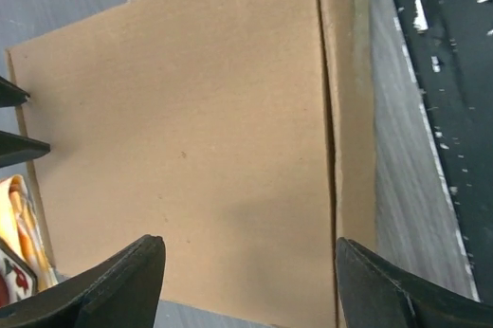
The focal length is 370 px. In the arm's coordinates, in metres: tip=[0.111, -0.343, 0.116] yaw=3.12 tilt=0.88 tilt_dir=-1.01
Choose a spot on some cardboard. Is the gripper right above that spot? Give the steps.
Cardboard: at (203, 109)
Where the gripper would land: (292, 225)
Offset right in the image ≈ -0.049 m
Offset up in the image ≈ 0.056 m
Image right, in the arm's axes = (cos(yaw), sin(yaw)) = (cos(3.12), sin(3.12)) = (-1.000, 0.022)
Image up, in the arm's axes = (-sin(yaw), cos(yaw)) = (-0.022, -1.000)
Move = offset right · image right + offset up · image up = -0.049 · (-1.000, 0.022) + 0.056 · (-0.022, -1.000) = (0.048, -0.057) m
Goal = tip + move = (0.111, -0.343) + (0.048, -0.057) = (0.159, -0.400) m
Length of the move = √(0.048² + (-0.057)²) = 0.075 m
Lined up (within 0.02 m)? 0.075 ≥ 0.02, so no
